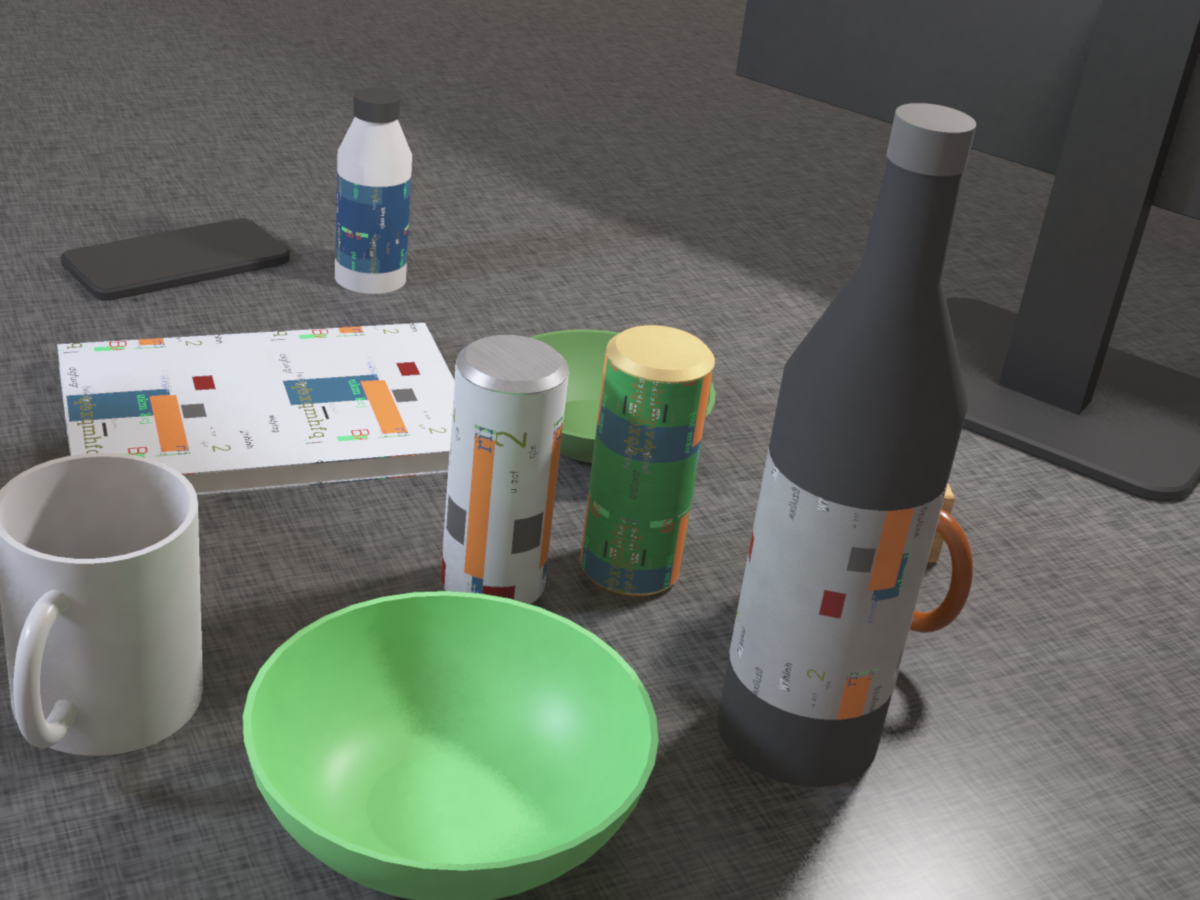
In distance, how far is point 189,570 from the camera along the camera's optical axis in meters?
0.681

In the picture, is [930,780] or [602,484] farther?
[602,484]

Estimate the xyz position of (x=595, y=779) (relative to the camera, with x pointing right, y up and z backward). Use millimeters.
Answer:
(-2, -140, -688)

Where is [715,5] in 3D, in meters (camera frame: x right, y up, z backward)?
(0.127, 0.488, -1.772)

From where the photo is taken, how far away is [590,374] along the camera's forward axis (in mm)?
998

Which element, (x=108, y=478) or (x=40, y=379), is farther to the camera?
(x=40, y=379)

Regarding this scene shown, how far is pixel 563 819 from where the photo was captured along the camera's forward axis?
67.9 centimetres

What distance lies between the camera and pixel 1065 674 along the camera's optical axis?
2.676ft

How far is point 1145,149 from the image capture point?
3.092 ft

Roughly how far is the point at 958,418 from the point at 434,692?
0.263 m

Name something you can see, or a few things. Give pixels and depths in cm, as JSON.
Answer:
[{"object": "bottle", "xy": [853, 483], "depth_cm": 64.1}, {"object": "phone", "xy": [173, 258], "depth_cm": 108.6}]

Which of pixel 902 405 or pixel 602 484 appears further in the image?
pixel 602 484

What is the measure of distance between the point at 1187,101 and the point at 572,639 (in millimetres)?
511

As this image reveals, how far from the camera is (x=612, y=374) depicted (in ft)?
2.539

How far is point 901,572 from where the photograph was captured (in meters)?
0.670

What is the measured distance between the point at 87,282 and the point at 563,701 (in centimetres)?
50.6

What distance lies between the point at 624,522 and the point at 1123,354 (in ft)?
1.568

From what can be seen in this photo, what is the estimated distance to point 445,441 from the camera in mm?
913
